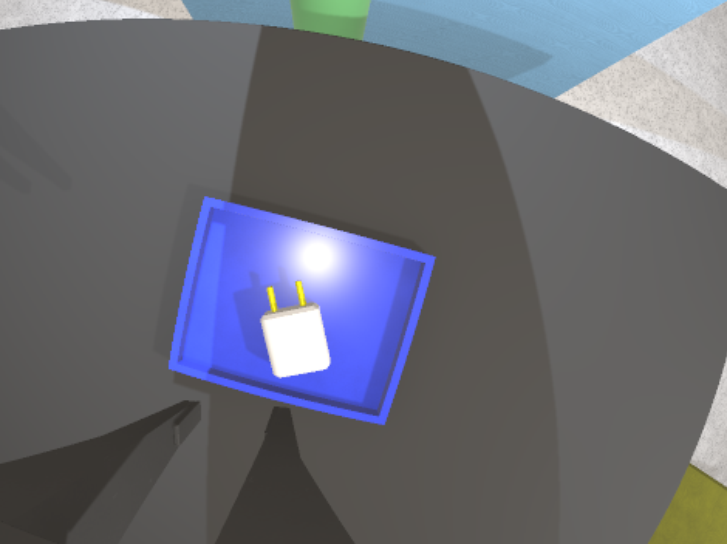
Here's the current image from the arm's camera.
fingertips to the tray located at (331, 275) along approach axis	12.8 cm
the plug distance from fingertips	11.0 cm
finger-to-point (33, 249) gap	25.3 cm
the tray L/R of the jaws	right
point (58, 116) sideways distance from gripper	left 18.4 cm
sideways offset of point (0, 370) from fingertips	left 26.4 cm
